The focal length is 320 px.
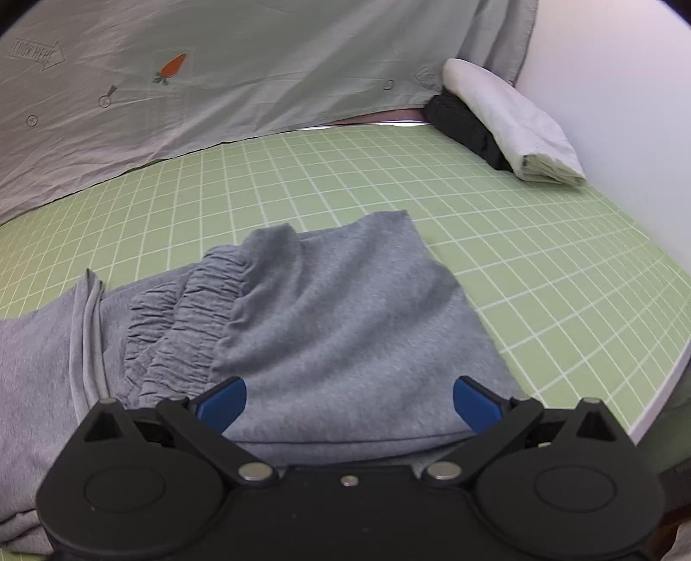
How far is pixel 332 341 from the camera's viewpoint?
0.232 m

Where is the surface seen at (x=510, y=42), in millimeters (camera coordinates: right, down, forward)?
(373, -610, 524)

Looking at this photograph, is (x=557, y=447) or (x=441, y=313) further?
(x=441, y=313)

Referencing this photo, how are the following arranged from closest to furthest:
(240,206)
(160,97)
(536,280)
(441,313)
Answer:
(441,313) < (536,280) < (240,206) < (160,97)

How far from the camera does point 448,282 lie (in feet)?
0.856

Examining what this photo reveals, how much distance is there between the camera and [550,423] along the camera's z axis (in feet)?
0.236

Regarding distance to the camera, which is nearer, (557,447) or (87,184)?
(557,447)

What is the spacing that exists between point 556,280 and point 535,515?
0.351 m

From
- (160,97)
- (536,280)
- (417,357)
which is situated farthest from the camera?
(160,97)

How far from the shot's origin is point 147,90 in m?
0.406

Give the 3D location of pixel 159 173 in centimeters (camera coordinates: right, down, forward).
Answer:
(-33.5, -21.3, 45.2)

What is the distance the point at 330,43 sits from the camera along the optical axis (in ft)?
1.545

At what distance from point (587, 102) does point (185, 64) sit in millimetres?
809

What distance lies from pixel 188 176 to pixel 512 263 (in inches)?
18.82

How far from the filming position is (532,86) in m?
0.580

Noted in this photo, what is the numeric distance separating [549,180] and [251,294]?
578mm

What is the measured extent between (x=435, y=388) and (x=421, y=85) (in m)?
0.679

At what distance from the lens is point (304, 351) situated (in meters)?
0.227

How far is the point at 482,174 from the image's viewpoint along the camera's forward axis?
1.628 ft

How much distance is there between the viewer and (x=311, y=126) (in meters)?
0.587

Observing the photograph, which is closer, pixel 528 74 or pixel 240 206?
pixel 240 206

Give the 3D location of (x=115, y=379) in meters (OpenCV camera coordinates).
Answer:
(-0.191, 0.065, 0.201)

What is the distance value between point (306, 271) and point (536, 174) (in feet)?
1.536
